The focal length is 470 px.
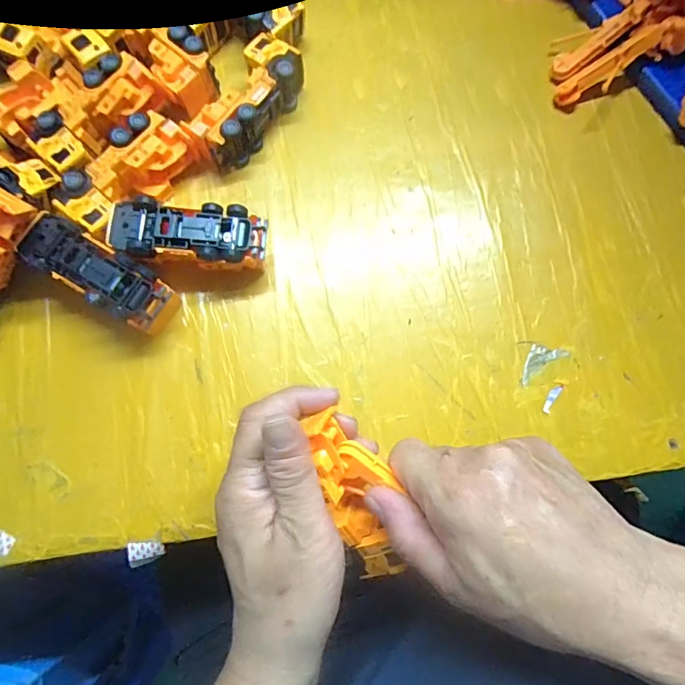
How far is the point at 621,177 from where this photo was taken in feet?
1.253

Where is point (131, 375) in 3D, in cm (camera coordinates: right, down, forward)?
(-15.3, 2.4, 33.9)

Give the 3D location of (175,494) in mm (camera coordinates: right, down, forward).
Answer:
(-114, 104, 319)

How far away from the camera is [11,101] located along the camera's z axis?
0.342m

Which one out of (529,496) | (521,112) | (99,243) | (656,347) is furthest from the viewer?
(521,112)

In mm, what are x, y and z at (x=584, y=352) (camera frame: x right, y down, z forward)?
(180, 7, 347)

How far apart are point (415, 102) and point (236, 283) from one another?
214 mm

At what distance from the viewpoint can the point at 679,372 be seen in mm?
347

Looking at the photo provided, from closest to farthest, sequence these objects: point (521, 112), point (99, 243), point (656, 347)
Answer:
1. point (99, 243)
2. point (656, 347)
3. point (521, 112)

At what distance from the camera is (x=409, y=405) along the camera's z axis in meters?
0.337

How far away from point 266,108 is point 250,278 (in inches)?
5.06

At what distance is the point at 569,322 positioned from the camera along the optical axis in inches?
13.84

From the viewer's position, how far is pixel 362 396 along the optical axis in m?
0.336

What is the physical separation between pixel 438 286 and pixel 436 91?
0.569 feet

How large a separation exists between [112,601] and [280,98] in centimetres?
70.2

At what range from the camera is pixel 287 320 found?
0.349 meters

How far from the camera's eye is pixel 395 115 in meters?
0.389

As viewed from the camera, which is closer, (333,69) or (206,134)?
(206,134)

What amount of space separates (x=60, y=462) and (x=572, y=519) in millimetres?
320

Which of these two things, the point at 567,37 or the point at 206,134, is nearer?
the point at 206,134

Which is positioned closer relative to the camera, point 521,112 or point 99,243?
point 99,243

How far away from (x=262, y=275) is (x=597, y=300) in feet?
0.840

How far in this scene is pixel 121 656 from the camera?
66.6cm
